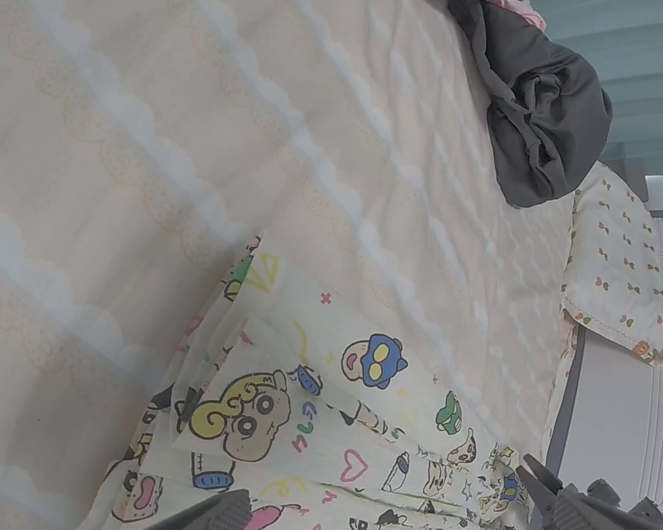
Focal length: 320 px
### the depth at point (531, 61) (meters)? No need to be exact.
0.31 m

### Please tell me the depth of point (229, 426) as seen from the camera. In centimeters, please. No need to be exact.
13 cm

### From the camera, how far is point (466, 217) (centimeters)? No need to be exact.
34 cm

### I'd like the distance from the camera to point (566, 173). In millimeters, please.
363 mm

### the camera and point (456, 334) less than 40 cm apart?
Yes

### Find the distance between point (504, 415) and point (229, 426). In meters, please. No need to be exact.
0.41 m

